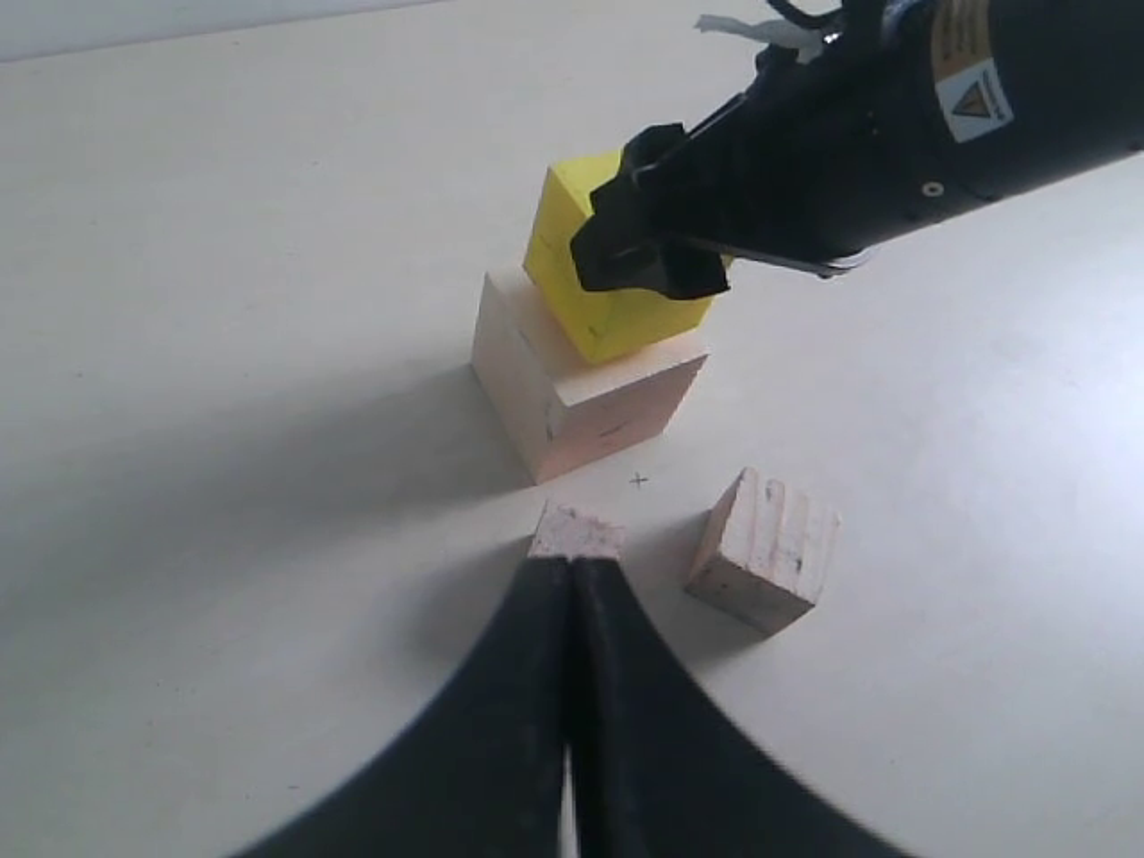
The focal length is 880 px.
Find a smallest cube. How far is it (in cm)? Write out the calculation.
Position in the image: (769, 540)
Edge pixels: (734, 615), (797, 493)
Size in pixels = sqrt((797 - 734)^2 + (615 - 493)^2) = 137 px
Actual size ≈ 6.6 cm
Depth = focal length * actual size / size in pixels = 880 * 6.6 / 137 = 42.4 cm
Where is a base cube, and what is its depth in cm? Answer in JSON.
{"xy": [569, 412], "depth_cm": 38.4}
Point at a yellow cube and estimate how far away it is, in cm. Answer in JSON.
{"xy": [610, 326], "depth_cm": 35.3}
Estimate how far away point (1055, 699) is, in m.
0.437
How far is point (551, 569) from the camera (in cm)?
11.1
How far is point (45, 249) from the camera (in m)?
0.463
